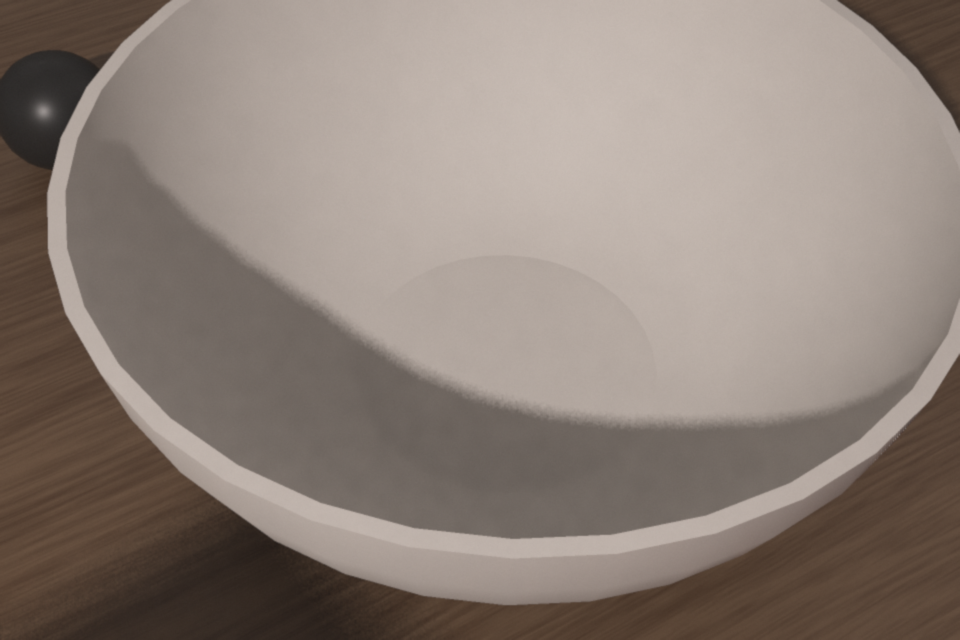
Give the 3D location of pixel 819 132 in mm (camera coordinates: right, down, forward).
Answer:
(72, -40, 258)

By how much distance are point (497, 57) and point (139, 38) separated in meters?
0.086

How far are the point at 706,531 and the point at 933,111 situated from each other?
0.105 metres

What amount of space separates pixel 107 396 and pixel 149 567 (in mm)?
44

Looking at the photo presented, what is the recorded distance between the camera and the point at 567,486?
24.5 cm

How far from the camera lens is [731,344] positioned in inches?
10.33

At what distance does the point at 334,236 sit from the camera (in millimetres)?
279

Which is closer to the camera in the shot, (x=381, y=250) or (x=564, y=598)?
(x=564, y=598)

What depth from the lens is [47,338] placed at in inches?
10.74

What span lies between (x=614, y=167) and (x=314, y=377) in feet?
0.286

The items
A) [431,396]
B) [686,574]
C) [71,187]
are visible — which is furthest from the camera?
[431,396]

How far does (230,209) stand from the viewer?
263mm

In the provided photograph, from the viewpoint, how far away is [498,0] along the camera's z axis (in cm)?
28.2

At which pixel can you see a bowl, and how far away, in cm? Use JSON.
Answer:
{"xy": [513, 274], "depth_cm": 28.2}

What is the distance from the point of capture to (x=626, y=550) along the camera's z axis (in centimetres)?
16.7

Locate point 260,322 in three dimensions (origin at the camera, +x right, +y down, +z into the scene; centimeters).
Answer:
(-4.7, 0.1, 25.9)

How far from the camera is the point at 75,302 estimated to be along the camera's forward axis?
19.4 centimetres

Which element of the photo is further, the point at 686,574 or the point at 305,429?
the point at 305,429
